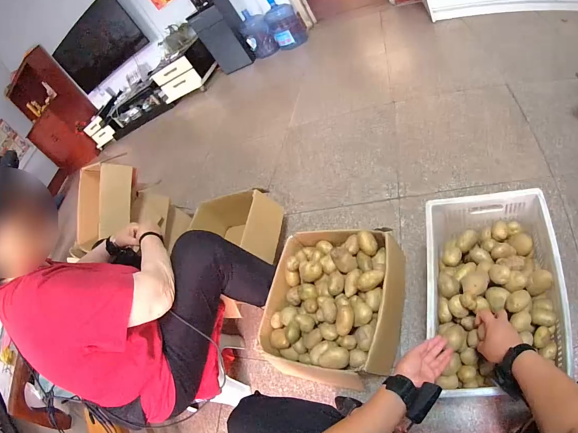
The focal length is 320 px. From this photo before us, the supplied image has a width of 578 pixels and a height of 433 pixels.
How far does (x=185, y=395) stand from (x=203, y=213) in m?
0.771

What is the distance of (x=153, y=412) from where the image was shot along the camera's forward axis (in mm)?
635

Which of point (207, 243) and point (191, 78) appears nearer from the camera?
point (207, 243)

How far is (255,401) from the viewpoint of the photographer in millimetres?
502

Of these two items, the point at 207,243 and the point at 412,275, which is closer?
the point at 207,243

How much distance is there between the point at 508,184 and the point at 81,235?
1.836 metres

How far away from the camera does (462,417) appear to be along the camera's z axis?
0.622 metres

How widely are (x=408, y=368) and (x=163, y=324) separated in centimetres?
55.3

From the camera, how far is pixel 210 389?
2.624 ft

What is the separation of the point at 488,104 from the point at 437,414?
1.336 meters

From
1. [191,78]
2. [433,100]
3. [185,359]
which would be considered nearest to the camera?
[185,359]

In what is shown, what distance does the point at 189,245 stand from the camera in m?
0.755

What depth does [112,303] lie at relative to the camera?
0.550 m

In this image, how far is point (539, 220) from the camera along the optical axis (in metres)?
0.611

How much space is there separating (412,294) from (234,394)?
0.634 meters

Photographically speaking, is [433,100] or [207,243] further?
[433,100]

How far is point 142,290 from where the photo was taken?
0.608 metres

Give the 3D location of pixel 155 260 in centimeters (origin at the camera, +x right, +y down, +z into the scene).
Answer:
(-32.2, 10.4, 70.9)

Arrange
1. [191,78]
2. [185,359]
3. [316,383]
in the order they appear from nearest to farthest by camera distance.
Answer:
[185,359], [316,383], [191,78]

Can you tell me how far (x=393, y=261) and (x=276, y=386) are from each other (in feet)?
1.886

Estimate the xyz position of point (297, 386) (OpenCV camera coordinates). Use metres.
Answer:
(0.019, 0.545, 0.909)

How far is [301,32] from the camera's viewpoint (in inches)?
104.01

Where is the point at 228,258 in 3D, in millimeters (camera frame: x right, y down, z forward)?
(-162, 112, 830)
